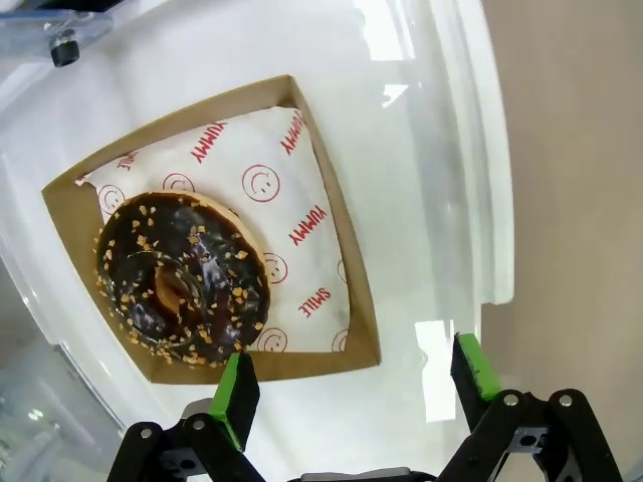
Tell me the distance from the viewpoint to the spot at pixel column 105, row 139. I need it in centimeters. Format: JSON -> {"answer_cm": 16.0}
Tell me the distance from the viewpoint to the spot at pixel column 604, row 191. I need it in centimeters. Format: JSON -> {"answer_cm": 14.8}
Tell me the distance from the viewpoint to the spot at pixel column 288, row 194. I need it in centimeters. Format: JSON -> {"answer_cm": 16.1}
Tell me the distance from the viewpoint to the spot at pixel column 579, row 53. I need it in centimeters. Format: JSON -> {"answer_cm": 12.1}
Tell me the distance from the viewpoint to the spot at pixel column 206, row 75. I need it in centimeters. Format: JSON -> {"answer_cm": 13.8}
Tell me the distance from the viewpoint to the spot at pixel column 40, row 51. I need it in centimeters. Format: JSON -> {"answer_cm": 9.4}
